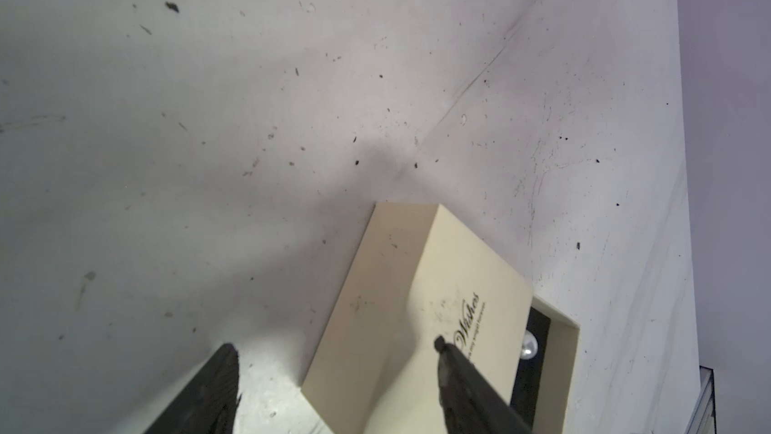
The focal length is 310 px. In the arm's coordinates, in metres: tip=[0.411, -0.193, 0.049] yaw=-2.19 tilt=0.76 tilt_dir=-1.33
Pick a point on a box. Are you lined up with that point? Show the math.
Box: pixel (429, 285)
Spot straight below the gripper: (303, 331)
Offset right in the picture ≈ 0.030 m
Offset up in the picture ≈ 0.019 m
Picture right, in the arm's axes = (cos(yaw), sin(yaw)) = (cos(-2.19), sin(-2.19)) = (-0.580, -0.814)
Picture up, in the arm's axes = (-sin(yaw), cos(yaw)) = (0.814, -0.580)
Move = offset right × picture right + offset up × picture up = 0.030 × (-0.580, -0.814) + 0.019 × (0.814, -0.580) = (-0.002, -0.035) m
Goal = tip + move = (0.411, -0.193) + (-0.002, -0.035) = (0.409, -0.228) m
Distance to move = √((-0.002)² + (-0.035)²) = 0.035 m
Lined up (within 0.02 m)? 0.035 ≥ 0.02, so no
